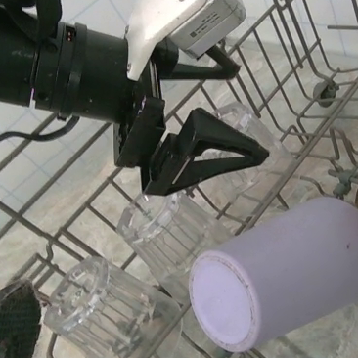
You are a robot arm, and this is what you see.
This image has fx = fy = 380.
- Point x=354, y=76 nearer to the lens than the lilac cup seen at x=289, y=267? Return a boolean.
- False
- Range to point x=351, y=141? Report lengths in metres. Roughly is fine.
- Around 0.44 m.
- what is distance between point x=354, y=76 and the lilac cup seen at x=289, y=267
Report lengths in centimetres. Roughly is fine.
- 39 cm
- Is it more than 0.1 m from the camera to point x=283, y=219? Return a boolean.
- True
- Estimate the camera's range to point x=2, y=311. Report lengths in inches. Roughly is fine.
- Close to 3 in.
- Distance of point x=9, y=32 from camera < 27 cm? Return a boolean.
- True
